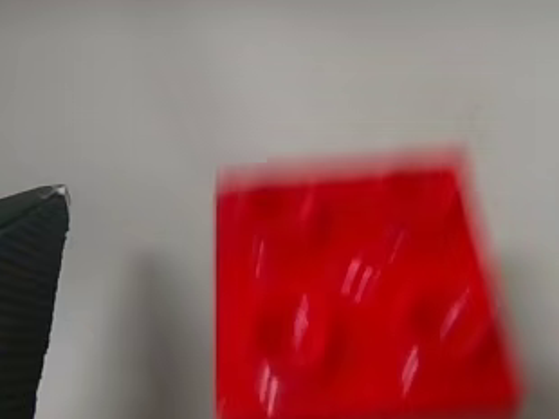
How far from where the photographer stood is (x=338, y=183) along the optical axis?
0.307ft

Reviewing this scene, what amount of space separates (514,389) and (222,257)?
0.122ft

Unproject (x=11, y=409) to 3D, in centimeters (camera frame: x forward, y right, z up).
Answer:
(7.8, -2.9, -2.1)

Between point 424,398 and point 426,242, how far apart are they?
1.9 cm

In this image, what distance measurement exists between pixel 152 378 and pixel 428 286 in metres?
0.05

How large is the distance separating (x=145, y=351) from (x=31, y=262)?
0.03 m

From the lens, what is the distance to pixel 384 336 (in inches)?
3.23

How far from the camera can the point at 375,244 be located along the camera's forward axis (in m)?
0.09

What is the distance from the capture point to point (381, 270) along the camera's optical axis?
8.7cm

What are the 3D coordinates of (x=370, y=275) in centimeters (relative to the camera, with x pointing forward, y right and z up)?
(8.6, 1.1, -0.8)

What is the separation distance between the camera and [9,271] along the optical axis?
0.08m

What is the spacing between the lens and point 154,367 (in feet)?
0.36

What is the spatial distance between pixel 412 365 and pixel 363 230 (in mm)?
18

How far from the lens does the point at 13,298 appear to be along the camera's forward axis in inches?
3.12

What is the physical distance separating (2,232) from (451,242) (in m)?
0.05

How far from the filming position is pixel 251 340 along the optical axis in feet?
0.28

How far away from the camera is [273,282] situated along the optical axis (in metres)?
0.09

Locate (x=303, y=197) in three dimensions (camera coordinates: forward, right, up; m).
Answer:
(0.093, 0.003, 0.002)
